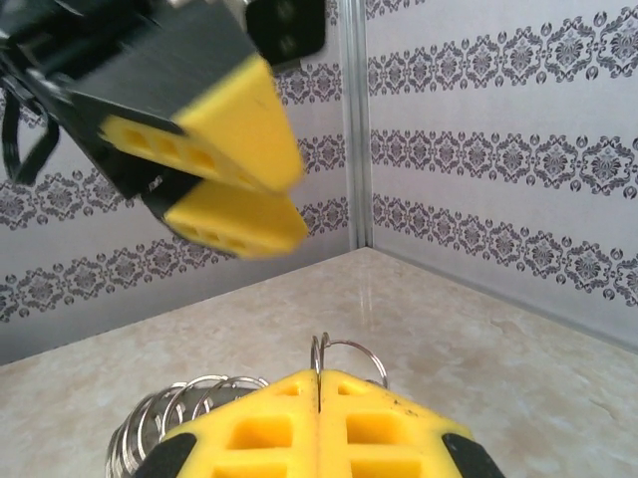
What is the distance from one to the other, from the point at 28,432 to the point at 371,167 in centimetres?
69.5

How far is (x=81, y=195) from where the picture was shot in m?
0.59

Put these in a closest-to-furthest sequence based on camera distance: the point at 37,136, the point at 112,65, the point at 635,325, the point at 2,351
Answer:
1. the point at 112,65
2. the point at 635,325
3. the point at 37,136
4. the point at 2,351

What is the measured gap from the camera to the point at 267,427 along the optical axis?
0.07 meters

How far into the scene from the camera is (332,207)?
0.85m

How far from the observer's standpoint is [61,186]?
569 millimetres

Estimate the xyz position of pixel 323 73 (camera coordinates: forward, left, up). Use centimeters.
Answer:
(75.5, -0.8, 32.9)

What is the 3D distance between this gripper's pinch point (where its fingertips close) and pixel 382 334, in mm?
456

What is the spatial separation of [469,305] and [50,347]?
0.65 meters

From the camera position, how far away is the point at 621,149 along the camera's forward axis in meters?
0.45

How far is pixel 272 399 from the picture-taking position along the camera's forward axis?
0.248 ft

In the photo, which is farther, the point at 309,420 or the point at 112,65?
the point at 112,65

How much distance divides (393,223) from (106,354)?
0.56 metres

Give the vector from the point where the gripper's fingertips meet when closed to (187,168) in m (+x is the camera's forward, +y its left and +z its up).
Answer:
(0.035, 0.044, 0.060)

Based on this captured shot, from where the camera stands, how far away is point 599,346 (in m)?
0.47

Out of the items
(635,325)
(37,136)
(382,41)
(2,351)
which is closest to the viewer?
(635,325)

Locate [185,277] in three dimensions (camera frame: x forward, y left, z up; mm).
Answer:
(708, 241, -62)

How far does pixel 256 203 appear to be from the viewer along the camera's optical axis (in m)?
0.17

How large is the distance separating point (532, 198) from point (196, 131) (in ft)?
1.85

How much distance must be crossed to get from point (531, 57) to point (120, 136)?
0.56 meters

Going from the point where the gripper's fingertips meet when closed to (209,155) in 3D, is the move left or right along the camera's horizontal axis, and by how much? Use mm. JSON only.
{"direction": "left", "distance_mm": 33}

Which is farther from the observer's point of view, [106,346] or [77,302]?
[77,302]

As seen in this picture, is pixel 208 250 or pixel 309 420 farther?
pixel 208 250

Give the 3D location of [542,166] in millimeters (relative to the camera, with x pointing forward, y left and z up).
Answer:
(535, -307, 105)

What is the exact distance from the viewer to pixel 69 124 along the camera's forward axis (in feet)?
0.42

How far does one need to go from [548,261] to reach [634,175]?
0.508 ft

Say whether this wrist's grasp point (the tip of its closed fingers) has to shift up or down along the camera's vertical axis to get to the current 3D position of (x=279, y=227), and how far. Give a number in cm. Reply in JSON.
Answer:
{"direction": "up", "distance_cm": 4.2}
